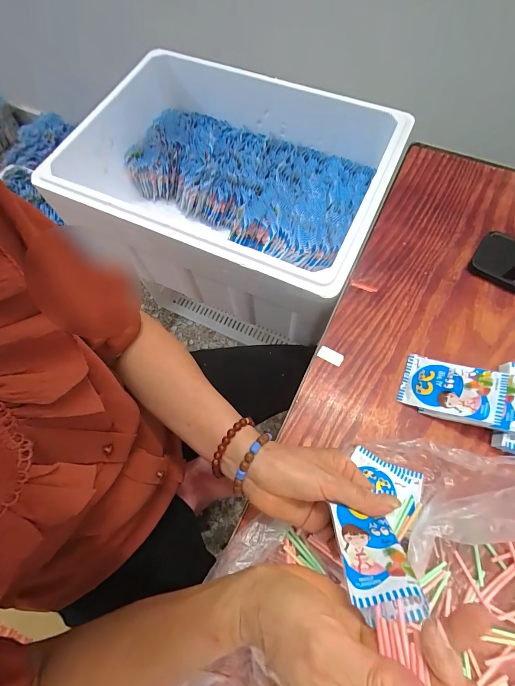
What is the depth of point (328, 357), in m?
0.421
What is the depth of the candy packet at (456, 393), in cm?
37.8
